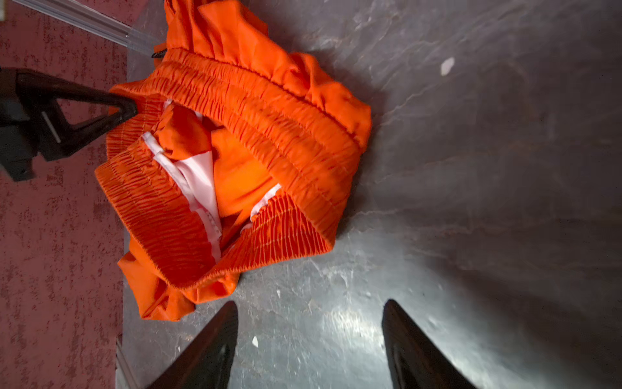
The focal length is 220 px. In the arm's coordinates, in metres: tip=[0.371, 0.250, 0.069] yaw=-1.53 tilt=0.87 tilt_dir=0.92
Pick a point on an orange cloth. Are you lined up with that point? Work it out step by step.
Orange cloth: at (283, 128)
Going straight down, the gripper lands at: (363, 279)
Gap right in the picture ≈ -0.034 m
Gap up in the picture ≈ 0.087 m
Picture right, in the arm's axes = (cos(yaw), sin(yaw)) = (cos(-1.53), sin(-1.53)) = (0.041, -0.999)
Picture up, in the arm's axes = (-sin(yaw), cos(yaw)) = (0.999, 0.041)
Move = gap right × picture right + gap up × picture up = -0.034 × (0.041, -0.999) + 0.087 × (0.999, 0.041) = (0.086, 0.038) m
Target = tip + move = (0.371, 0.250) + (0.086, 0.038) = (0.457, 0.288) m
Distance to move = √(0.086² + 0.038²) = 0.094 m
Lined up (within 0.02 m)? 0.094 ≥ 0.02, so no
